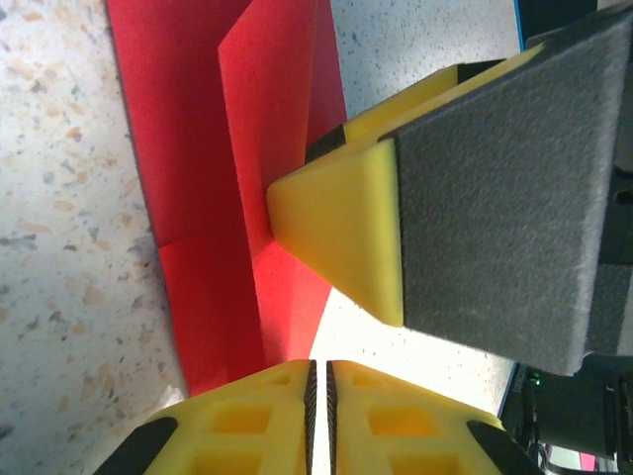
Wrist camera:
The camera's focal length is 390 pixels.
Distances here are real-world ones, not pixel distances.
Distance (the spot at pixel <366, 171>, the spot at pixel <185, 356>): 66 mm
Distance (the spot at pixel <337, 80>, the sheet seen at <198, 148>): 84 mm
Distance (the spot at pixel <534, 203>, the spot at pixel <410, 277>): 23 mm
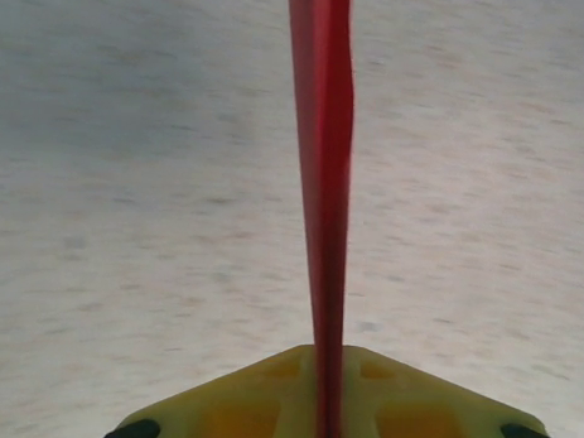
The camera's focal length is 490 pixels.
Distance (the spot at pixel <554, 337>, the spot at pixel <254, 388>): 230 mm
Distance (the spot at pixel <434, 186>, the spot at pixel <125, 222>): 147 mm
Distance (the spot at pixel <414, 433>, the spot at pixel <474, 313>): 188 mm
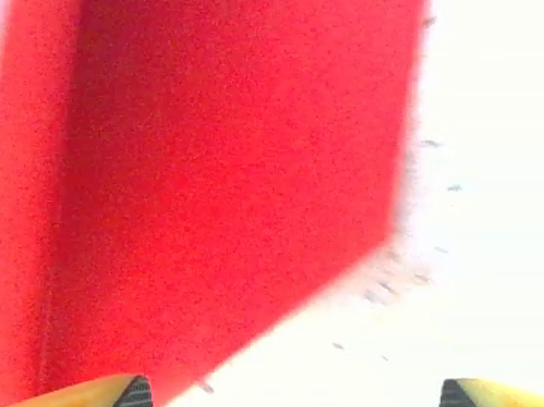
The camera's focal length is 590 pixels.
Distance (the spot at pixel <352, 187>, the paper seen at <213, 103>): 39 mm
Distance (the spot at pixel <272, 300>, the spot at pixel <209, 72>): 57 mm
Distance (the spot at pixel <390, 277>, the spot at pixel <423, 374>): 23 mm
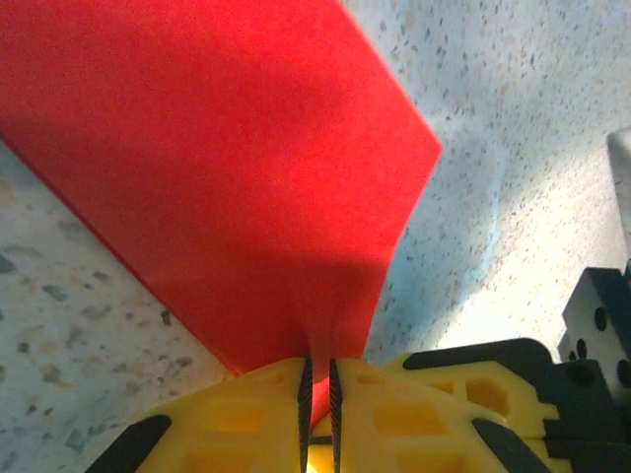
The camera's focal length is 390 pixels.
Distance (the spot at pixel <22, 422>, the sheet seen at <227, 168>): 54 mm
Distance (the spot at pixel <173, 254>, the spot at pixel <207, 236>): 6 mm
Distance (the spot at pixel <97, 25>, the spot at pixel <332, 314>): 72 mm
